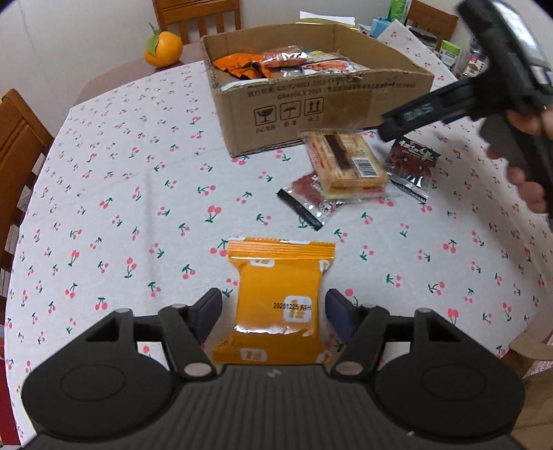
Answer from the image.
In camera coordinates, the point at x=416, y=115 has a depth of 0.150 m.
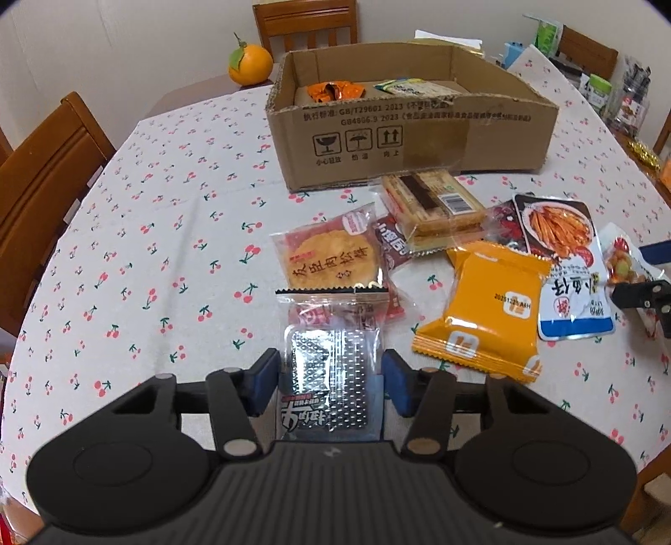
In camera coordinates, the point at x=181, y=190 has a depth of 0.283 m.
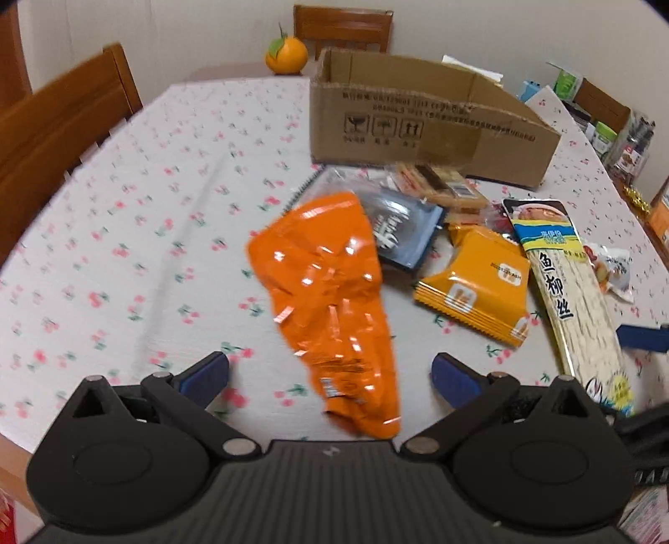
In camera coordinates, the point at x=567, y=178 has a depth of 0.329 m.
